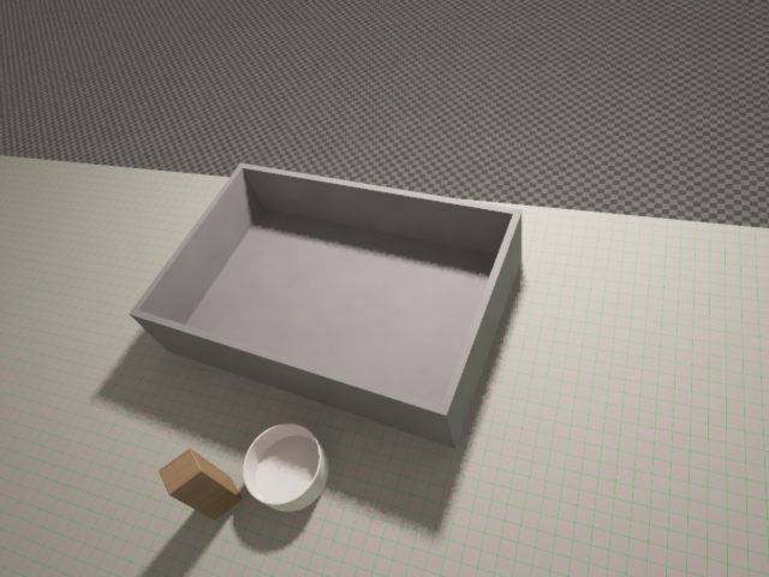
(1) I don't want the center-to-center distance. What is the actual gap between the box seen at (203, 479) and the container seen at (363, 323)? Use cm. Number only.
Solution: 11.5
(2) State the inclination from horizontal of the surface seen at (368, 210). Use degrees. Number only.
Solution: 90
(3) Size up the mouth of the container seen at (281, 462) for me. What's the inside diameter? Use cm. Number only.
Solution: 8.3
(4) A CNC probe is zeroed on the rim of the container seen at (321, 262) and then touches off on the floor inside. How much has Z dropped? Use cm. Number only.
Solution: 8.5
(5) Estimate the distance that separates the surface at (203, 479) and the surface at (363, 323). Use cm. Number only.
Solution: 26.3
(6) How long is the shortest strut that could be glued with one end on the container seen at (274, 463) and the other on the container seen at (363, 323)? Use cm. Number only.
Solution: 4.3
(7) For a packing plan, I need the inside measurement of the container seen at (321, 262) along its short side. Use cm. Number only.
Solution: 25.2
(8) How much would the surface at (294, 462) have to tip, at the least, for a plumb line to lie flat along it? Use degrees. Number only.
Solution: 90
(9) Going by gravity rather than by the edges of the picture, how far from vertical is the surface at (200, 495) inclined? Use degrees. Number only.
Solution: 0
